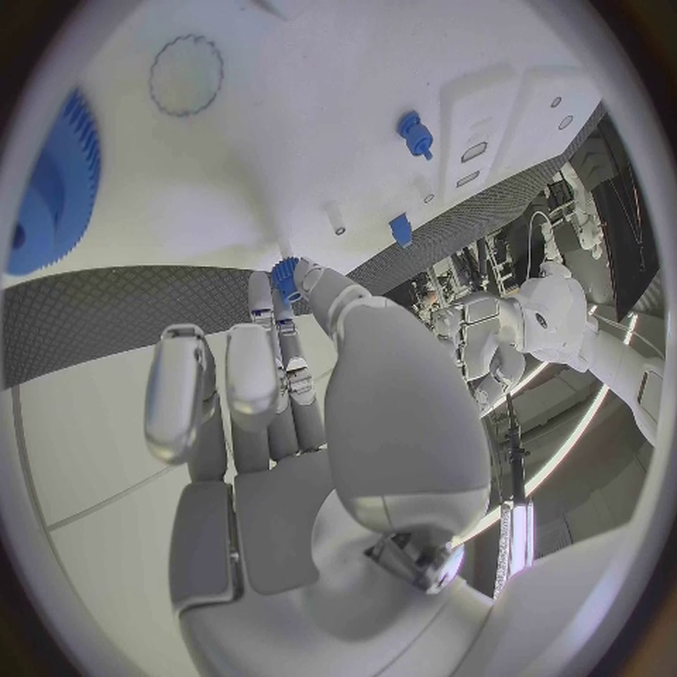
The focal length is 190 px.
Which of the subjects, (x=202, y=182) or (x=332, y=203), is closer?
(x=202, y=182)

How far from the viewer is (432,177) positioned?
0.122m

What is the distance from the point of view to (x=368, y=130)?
74 millimetres

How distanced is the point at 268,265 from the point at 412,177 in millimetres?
130

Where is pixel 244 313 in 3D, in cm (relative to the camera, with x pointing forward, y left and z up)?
(22.3, 10.8, 2.4)

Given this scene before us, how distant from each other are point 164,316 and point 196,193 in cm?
12.0

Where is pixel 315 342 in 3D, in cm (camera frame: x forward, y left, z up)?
(124.7, 11.1, -2.1)

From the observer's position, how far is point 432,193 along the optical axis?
0.122 metres

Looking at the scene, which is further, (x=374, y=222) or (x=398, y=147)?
(x=374, y=222)

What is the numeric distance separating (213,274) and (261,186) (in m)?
0.082

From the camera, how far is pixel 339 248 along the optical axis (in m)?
0.188

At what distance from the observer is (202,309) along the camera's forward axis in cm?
16.4

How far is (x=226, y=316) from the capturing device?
0.204 meters

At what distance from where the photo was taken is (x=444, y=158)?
0.337ft

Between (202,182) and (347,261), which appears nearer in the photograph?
(202,182)

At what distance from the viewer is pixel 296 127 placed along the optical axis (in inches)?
2.43

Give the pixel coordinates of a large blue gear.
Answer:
[54,184]

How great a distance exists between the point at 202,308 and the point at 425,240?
328 mm
